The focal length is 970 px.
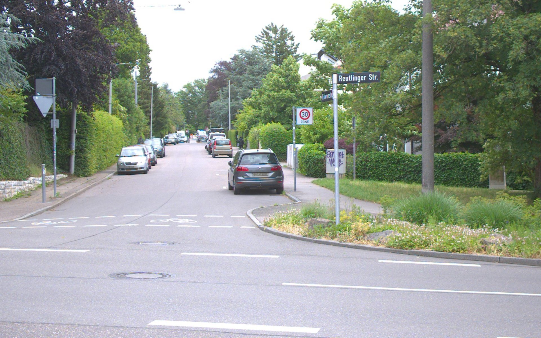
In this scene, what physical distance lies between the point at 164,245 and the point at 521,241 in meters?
5.85

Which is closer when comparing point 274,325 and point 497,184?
point 274,325

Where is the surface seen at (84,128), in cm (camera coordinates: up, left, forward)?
(185, 938, 4907)

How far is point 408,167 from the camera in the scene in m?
42.8

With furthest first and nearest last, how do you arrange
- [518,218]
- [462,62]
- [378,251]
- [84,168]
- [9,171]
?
[84,168] > [9,171] > [462,62] > [518,218] > [378,251]

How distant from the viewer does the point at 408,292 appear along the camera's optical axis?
11.0 m

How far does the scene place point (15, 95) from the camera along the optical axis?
35.8m

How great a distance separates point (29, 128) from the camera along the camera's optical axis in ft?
136

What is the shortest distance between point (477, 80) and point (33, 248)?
1603 cm

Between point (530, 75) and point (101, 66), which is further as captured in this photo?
point (101, 66)

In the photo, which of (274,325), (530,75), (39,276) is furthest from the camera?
(530,75)

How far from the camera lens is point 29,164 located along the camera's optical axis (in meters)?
39.0

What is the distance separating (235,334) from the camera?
8042mm

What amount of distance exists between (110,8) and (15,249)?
113 feet

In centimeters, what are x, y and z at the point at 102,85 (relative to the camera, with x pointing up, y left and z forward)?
(372, 775, 4509)

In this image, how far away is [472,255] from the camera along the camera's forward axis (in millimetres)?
15073

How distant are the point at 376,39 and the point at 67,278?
22908 mm

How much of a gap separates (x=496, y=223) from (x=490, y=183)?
26.3m

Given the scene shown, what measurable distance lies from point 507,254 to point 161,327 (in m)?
8.17

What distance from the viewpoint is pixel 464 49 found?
90.5 ft

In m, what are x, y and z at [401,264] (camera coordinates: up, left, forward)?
(-1.45, -1.95, 14.25)

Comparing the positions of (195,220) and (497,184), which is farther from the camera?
(497,184)

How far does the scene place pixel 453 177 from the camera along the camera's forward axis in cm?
4202
